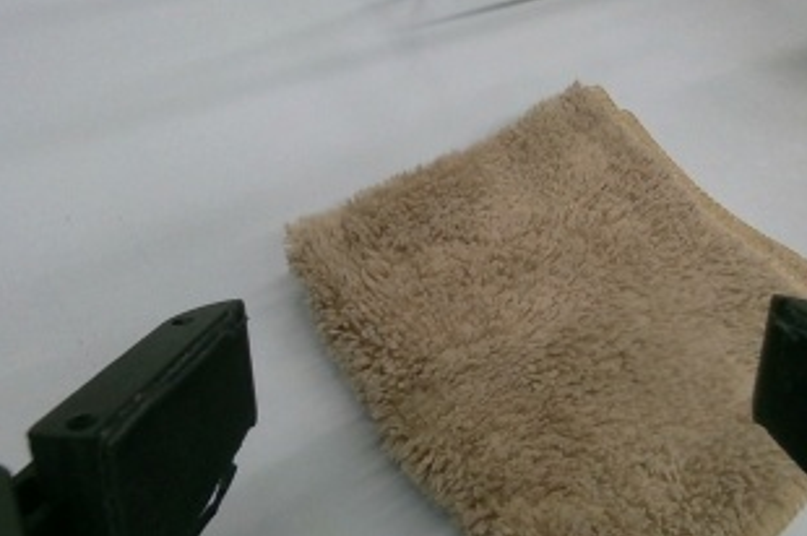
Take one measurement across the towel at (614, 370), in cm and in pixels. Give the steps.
Real size ≈ 13.1 cm
Endpoints: (394, 177), (787, 522)
Apparent size = √((787 - 394)² + (522 - 177)²) = 523 px
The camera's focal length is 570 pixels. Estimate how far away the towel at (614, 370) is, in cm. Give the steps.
Distance from the camera = focal length × real size / apparent size = 570 × 13.1 / 523 = 14.3 cm
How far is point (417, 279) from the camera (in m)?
0.149
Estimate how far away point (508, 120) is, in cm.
20.8
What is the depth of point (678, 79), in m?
0.236
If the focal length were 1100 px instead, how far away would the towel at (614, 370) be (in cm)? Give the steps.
Distance from the camera = focal length × real size / apparent size = 1100 × 13.1 / 523 = 27.6 cm
